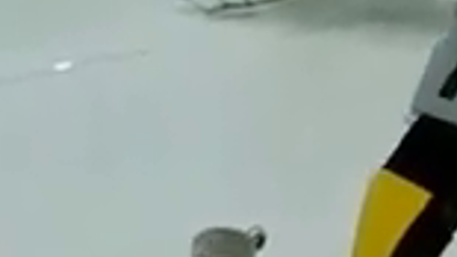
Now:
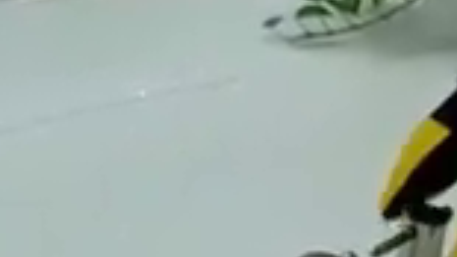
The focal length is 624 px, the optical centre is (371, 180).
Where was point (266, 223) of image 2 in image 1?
[172, 199]
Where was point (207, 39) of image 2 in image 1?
[122, 12]
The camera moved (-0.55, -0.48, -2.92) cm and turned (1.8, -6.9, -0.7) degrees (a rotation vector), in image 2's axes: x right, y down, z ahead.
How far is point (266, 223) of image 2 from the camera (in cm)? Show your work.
Same point in image 1: (172, 199)
Lens distortion: too large to triangulate
Depth ≈ 36.8 cm
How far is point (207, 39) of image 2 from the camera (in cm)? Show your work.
Same point in image 1: (122, 12)
Lens distortion: too large to triangulate
Depth ≈ 76.0 cm
